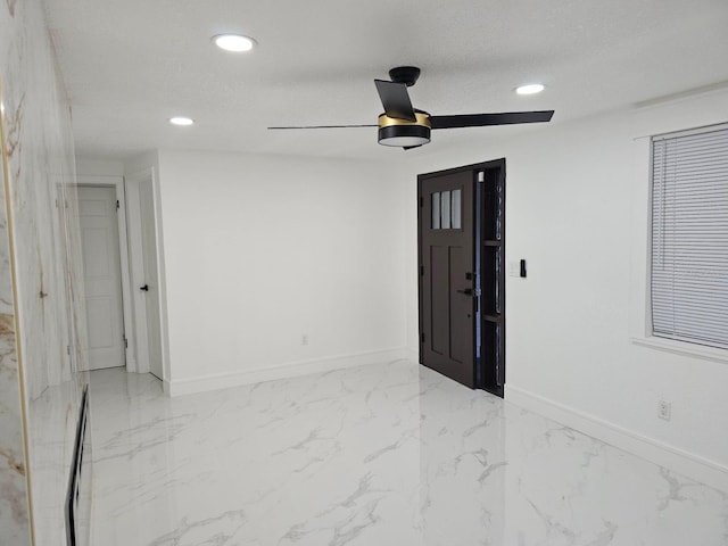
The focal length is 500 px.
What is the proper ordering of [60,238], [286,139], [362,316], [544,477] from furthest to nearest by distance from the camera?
[362,316] → [286,139] → [544,477] → [60,238]

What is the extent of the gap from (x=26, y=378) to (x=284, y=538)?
77.1 inches

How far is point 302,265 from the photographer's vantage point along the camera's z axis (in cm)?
526

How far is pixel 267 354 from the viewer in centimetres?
516

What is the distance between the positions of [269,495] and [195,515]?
0.42 meters

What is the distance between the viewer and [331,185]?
536cm

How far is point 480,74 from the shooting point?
2.58 meters

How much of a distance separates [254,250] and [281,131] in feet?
4.87

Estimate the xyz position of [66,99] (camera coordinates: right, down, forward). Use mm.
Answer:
(-1672, -975, 2832)

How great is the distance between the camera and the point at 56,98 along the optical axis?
7.28ft

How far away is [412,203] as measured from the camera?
18.5 feet

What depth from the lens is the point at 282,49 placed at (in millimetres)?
2180

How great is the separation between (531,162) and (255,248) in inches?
106

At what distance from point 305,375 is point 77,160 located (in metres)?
3.21

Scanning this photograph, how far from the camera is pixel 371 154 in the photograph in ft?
16.7

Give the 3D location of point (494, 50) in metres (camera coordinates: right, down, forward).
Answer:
(0.58, -0.99, 2.25)

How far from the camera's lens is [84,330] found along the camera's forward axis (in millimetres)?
3080

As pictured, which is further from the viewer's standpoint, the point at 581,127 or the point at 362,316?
the point at 362,316

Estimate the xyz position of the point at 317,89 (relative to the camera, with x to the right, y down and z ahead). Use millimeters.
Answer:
(-253, -1009, 2768)

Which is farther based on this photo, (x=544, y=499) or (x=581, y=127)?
(x=581, y=127)

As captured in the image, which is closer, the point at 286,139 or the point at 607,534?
the point at 607,534

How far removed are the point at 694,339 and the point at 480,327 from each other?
6.43 feet

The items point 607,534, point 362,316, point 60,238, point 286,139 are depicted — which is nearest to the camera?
point 60,238
